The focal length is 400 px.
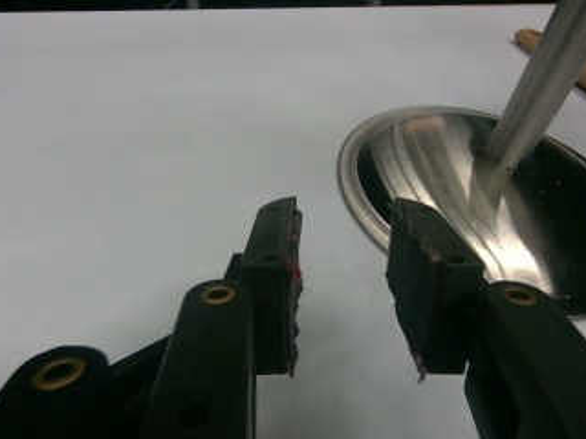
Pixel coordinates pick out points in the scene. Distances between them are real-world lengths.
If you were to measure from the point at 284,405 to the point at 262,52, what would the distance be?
24.2 cm

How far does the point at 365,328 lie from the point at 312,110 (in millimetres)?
141

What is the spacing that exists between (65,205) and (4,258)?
3.0 centimetres

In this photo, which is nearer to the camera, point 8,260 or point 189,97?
point 8,260

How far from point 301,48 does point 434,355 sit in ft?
0.87

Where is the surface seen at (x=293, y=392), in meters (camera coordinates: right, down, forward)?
(0.000, 0.052, 0.119)

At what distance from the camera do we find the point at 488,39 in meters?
0.34

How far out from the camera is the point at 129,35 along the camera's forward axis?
284mm

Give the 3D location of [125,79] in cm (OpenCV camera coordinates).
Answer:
(-10.0, -8.4, 24.1)

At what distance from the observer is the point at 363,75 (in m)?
0.27

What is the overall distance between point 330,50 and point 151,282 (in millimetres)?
227

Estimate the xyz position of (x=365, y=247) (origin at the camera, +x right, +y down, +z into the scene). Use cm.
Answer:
(3.0, 1.2, 16.1)

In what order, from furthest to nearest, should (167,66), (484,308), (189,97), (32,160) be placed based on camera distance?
(167,66) → (189,97) → (32,160) → (484,308)

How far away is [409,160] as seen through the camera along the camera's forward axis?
19.9 cm

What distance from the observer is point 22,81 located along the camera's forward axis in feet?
0.75

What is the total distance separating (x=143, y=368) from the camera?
0.07 meters

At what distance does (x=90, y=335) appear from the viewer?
127mm

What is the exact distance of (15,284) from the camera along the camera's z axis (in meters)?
0.14

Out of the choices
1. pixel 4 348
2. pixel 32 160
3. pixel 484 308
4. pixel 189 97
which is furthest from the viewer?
pixel 189 97

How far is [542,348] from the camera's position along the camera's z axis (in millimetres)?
57

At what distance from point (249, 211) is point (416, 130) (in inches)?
4.30

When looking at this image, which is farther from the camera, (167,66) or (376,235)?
(167,66)

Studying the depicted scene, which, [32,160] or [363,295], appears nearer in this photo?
[363,295]
